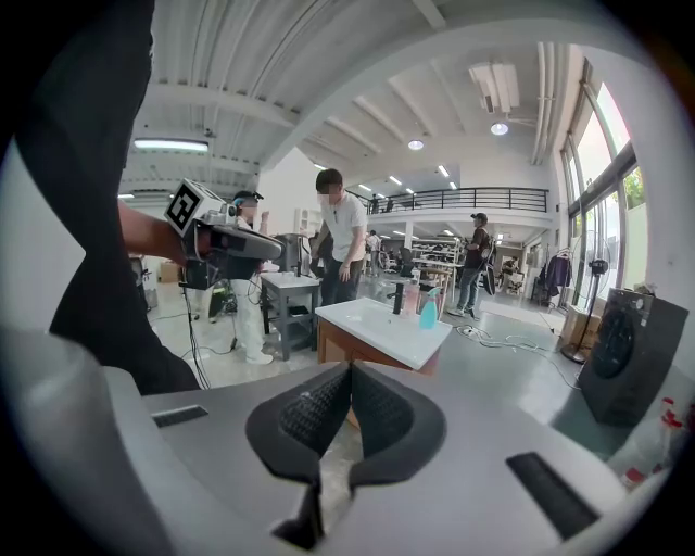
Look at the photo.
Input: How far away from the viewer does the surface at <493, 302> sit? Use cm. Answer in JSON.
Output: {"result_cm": 311.3}
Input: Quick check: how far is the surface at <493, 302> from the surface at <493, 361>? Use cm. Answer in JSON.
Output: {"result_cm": 278.2}
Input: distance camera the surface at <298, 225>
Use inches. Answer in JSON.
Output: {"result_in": 167.5}
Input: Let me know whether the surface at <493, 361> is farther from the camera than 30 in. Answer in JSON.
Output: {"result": true}
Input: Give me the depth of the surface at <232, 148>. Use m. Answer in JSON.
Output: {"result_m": 2.245}
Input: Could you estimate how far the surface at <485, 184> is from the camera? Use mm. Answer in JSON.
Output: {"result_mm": 4522}
